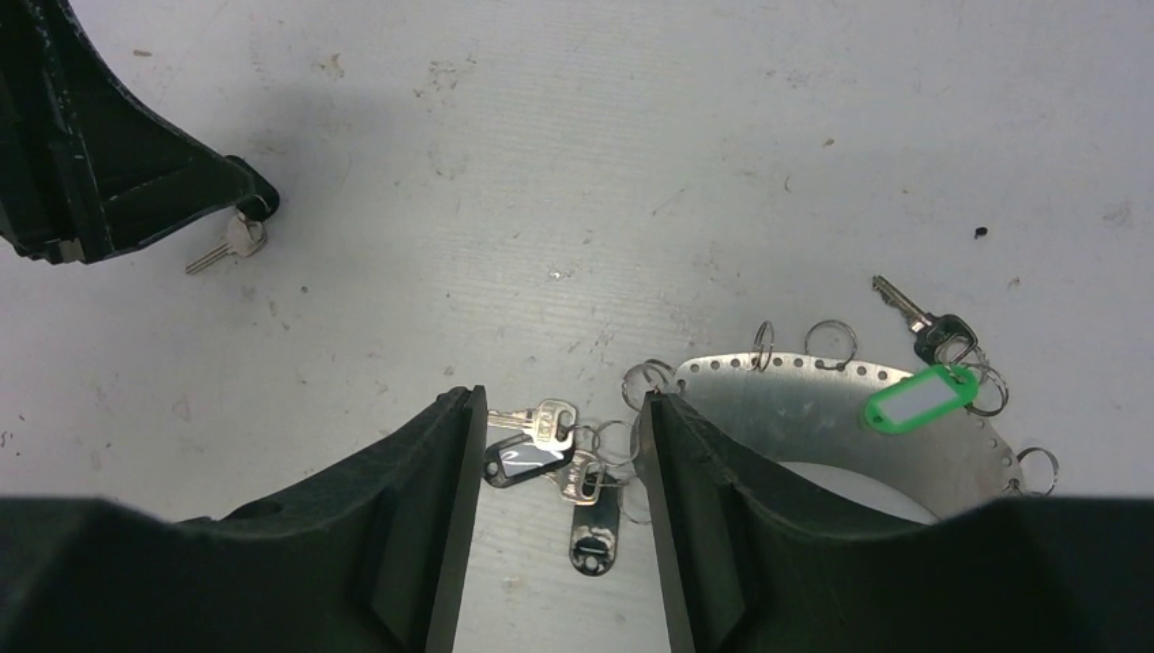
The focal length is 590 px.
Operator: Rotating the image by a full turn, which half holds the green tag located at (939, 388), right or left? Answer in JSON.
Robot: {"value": "right"}
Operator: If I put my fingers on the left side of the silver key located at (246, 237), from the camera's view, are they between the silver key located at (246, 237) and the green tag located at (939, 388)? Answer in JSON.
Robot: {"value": "no"}
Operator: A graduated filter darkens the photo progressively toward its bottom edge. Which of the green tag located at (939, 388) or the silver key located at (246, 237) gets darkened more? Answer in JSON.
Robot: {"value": "the green tag"}
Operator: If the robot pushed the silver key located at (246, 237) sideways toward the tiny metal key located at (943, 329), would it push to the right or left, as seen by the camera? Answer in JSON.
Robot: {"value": "right"}
